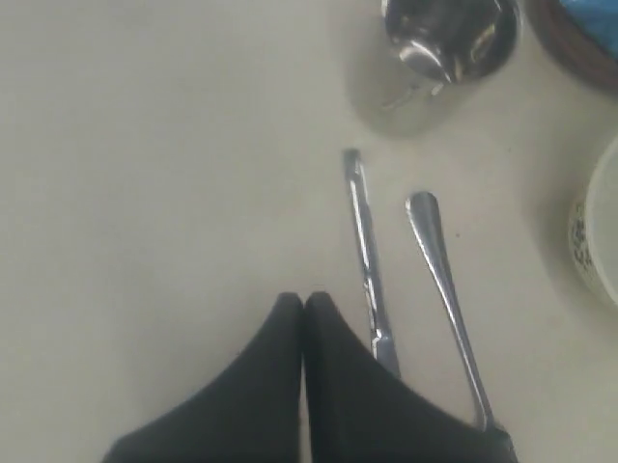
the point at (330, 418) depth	2.5 in.
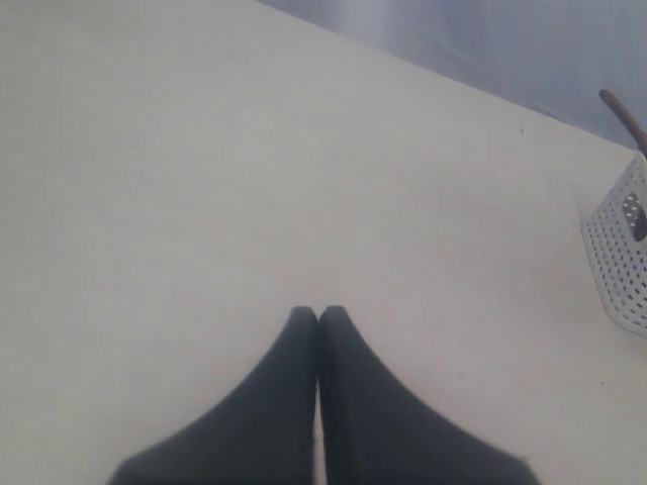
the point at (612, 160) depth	24.9 in.
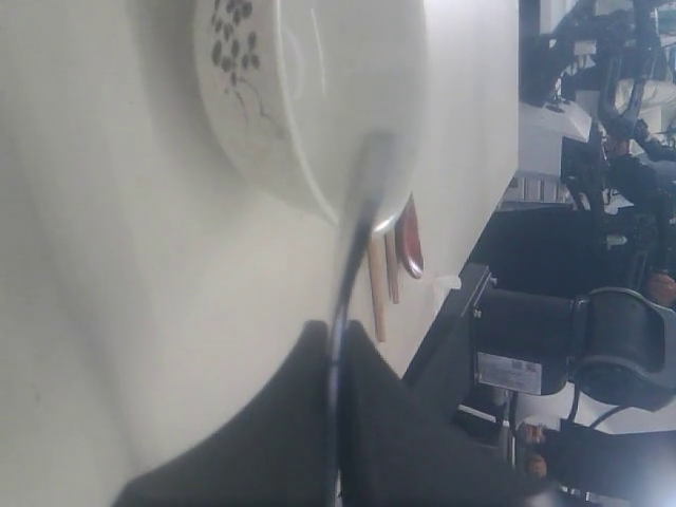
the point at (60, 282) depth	5.8 in.
